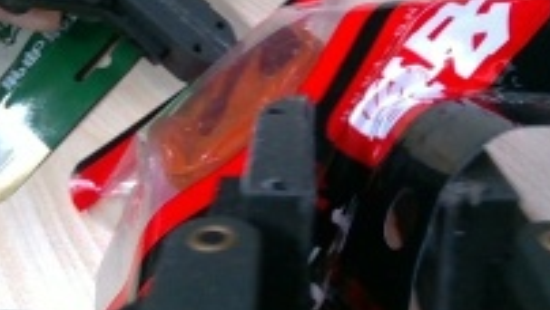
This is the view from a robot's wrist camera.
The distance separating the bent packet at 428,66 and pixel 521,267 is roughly 3.7 centimeters.
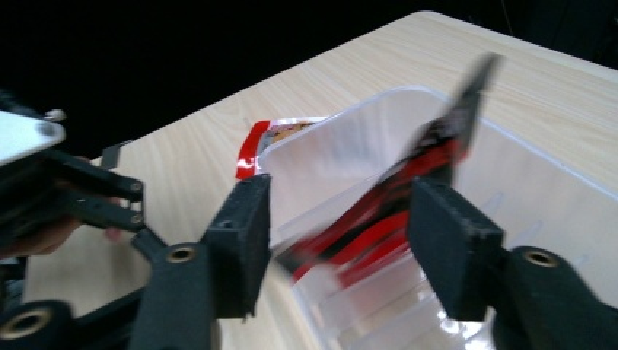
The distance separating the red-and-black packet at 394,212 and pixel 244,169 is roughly 20.3 centimeters.
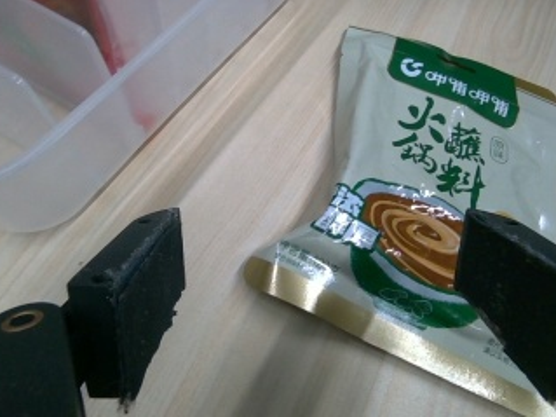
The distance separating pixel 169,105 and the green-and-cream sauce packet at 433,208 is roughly 12.1 centimeters.
